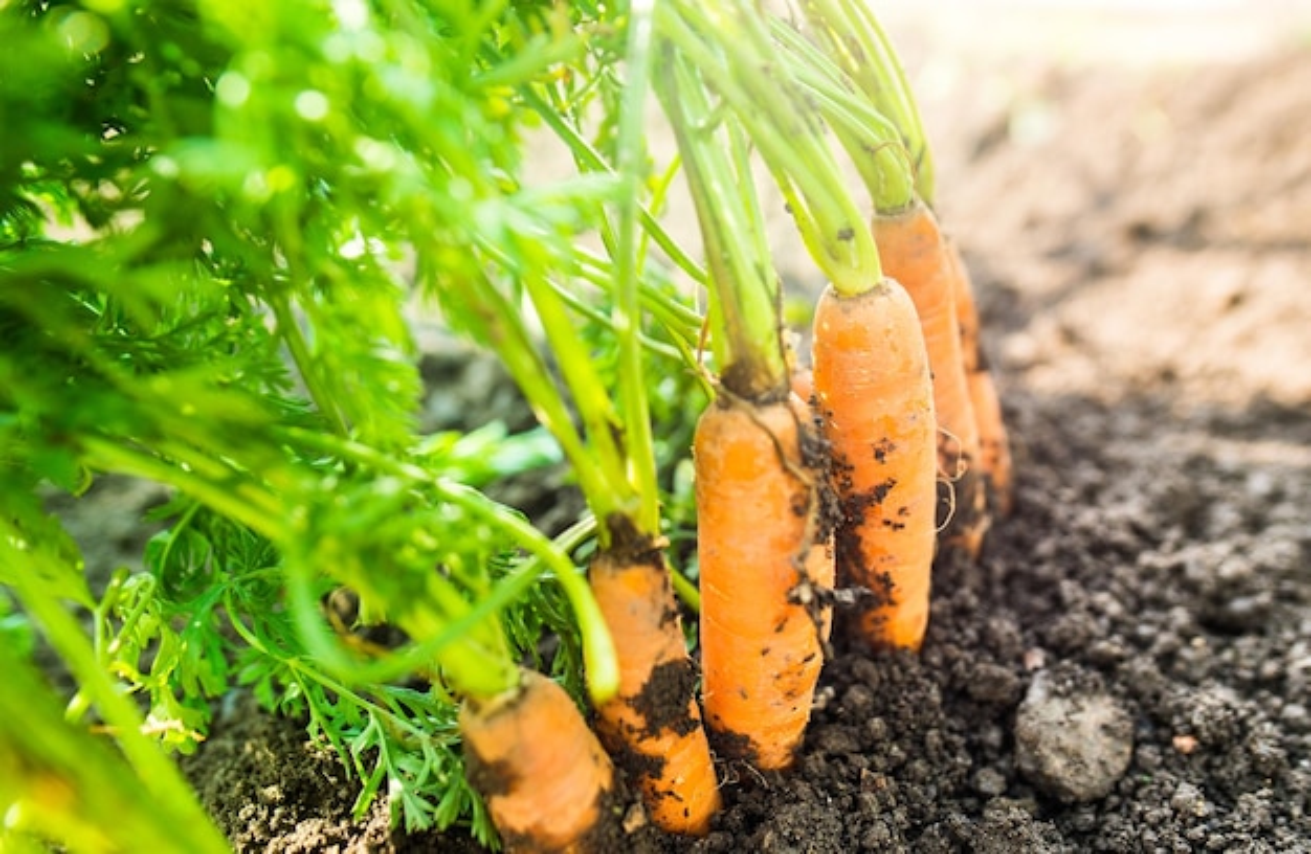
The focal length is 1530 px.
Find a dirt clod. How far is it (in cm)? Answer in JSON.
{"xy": [1071, 737], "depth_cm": 43.6}
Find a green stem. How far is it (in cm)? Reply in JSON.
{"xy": [729, 239], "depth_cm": 35.9}
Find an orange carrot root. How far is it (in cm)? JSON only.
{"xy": [761, 576], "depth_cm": 39.8}
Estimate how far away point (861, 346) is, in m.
0.416
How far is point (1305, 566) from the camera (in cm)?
50.7
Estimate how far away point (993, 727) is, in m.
0.450
